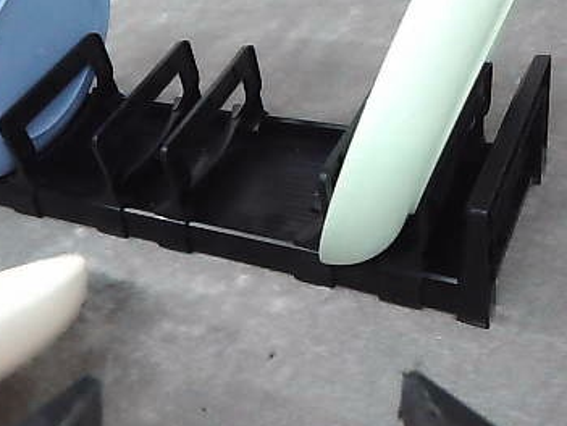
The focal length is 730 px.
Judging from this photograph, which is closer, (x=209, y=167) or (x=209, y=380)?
(x=209, y=380)

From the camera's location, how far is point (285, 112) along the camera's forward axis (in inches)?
20.21

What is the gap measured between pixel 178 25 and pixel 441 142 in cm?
40.0

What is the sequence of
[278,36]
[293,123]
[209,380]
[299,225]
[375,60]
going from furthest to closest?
[278,36] → [375,60] → [293,123] → [299,225] → [209,380]

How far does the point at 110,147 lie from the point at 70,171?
91 mm

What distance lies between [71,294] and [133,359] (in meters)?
0.050

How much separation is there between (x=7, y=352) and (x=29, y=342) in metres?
0.014

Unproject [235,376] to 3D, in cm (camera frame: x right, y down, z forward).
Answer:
(-2.4, 8.2, 36.3)

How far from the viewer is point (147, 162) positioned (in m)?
0.464

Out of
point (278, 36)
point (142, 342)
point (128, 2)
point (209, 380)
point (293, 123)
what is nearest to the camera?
point (209, 380)

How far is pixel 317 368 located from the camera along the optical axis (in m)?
0.358

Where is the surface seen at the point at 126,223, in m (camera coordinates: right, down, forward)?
(-0.096, 0.006, 0.445)

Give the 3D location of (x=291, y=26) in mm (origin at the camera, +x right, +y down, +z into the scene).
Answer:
(6, -151, 593)

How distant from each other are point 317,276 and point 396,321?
0.049 metres

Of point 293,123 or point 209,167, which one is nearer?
point 209,167

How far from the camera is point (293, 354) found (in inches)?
14.43

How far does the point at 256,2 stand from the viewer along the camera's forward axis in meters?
0.633

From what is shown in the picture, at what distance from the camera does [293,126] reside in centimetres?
48.1

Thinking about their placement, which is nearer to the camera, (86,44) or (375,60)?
(86,44)

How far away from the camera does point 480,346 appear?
35.0 cm

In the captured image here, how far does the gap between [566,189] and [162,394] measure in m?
0.244

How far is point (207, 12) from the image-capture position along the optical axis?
0.639m

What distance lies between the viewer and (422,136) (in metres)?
0.272
